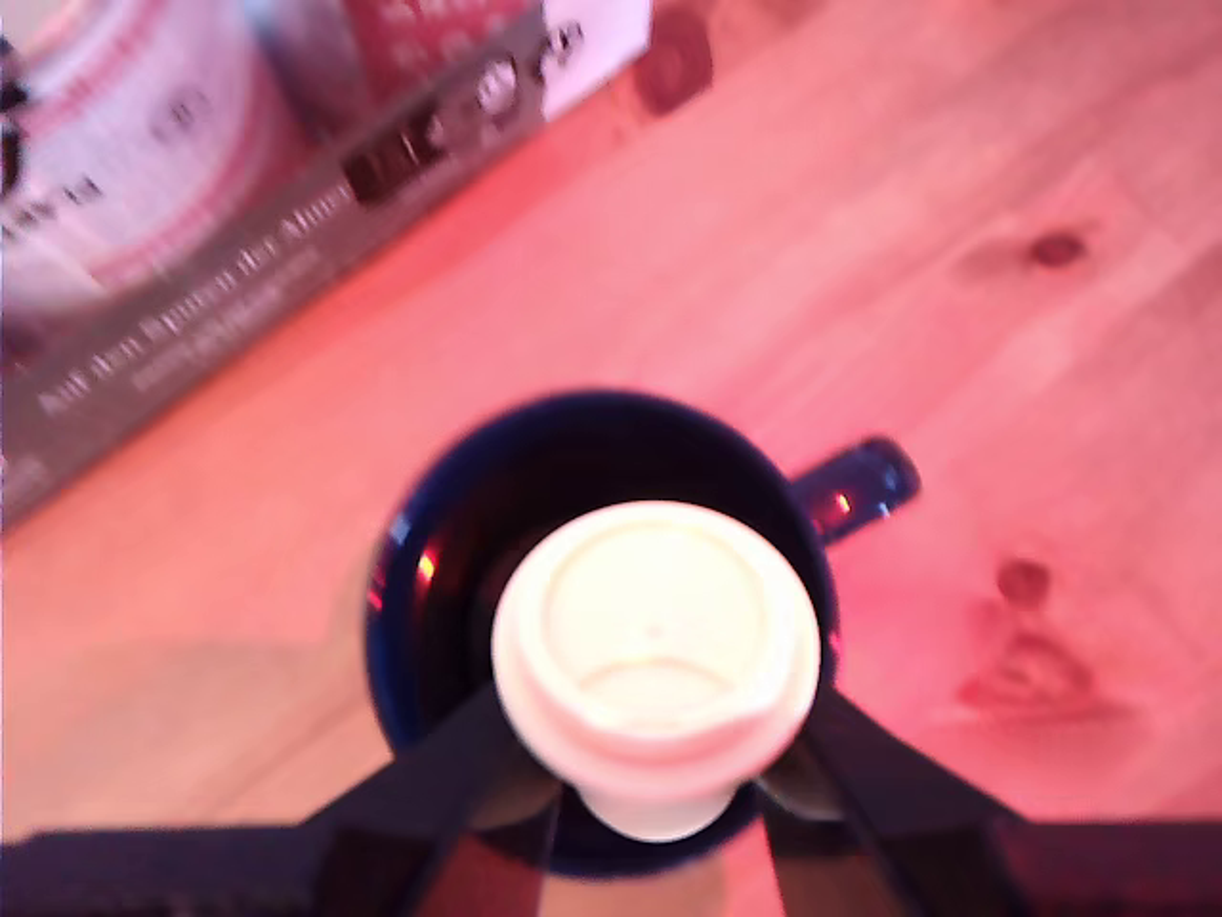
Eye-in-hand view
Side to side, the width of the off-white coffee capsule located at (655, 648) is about 4 centimetres.
